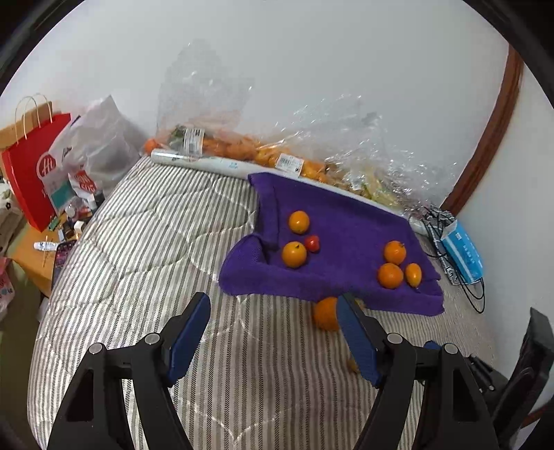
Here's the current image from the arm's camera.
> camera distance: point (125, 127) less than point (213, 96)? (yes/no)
no
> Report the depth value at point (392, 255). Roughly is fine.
I'd say 322 millimetres.
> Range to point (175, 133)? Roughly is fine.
Depth: 325 millimetres.
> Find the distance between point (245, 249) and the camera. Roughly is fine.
I'd say 234 millimetres.
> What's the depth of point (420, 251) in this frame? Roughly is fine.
348 millimetres, roughly.
